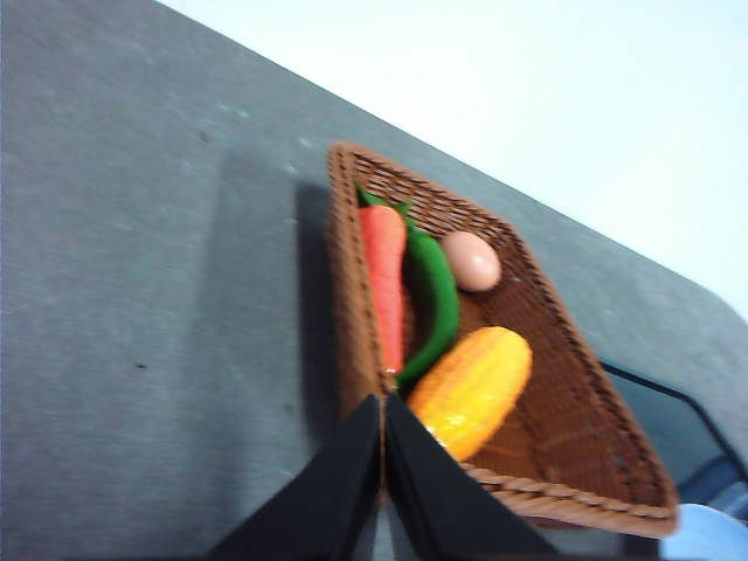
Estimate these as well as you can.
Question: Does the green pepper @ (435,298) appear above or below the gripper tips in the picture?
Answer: above

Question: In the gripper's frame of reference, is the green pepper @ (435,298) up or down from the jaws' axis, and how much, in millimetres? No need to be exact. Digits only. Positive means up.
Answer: -69

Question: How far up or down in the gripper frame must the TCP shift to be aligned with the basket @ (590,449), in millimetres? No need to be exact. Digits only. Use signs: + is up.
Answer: -139

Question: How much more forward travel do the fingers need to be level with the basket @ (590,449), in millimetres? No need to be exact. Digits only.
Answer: 163

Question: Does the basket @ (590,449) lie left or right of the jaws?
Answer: right

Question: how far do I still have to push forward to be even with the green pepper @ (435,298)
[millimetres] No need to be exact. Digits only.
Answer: 235

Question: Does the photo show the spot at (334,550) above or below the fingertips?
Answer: below

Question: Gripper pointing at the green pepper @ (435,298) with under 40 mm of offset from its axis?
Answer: no

